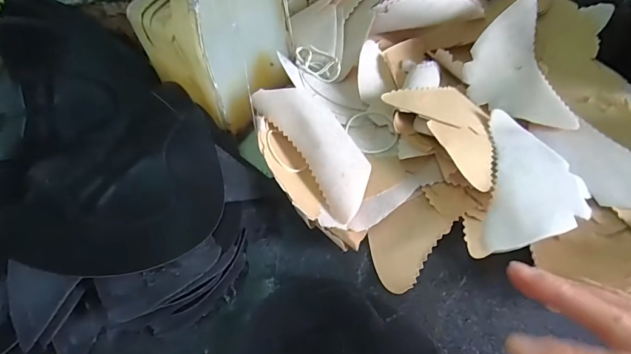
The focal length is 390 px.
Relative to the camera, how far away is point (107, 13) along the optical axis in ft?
1.420

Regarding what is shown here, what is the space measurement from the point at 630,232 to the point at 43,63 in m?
0.551

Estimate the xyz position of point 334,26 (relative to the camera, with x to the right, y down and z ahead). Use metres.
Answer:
(0.020, -0.159, 0.415)

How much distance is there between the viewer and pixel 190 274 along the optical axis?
28.6cm

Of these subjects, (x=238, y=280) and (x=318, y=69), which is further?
(x=318, y=69)

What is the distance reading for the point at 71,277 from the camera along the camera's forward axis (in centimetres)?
29.0

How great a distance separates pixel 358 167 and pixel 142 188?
7.20 inches

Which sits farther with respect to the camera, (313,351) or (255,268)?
(255,268)

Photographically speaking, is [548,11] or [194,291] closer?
[194,291]

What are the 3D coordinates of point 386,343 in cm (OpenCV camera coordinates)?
(5.3, 12.3, 29.0)

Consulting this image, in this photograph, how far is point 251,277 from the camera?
12.77 inches

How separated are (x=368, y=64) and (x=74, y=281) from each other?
0.324 meters

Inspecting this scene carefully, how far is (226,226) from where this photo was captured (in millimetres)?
318

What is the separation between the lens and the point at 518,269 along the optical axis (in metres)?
0.213

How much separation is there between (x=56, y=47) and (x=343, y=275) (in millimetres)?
377

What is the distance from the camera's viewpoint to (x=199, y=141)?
0.345 meters

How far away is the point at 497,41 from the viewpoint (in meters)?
0.388

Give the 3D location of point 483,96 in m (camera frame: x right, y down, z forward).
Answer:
(0.166, -0.080, 0.386)

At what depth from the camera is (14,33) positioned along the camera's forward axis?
1.300 ft

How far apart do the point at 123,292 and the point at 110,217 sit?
6.3cm

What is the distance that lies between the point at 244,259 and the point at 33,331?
15.3 cm
